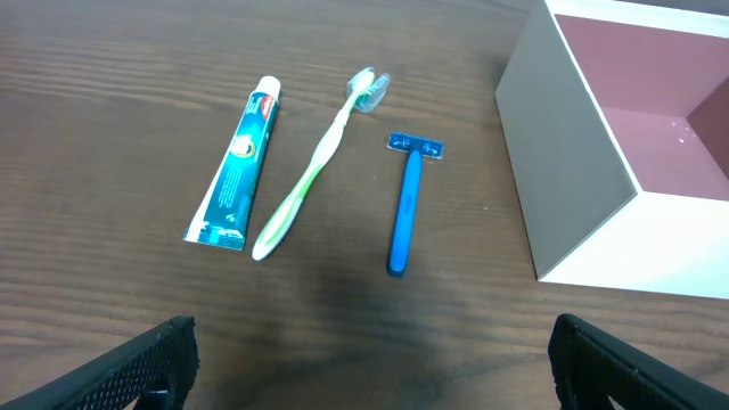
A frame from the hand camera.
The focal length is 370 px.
Which way should the toothpaste slide to reach the nearer side edge of the photo, right or left?
left
With respect to the toothpaste, does a rightward slide of the gripper in the camera image move it away from it or toward it?
away from it
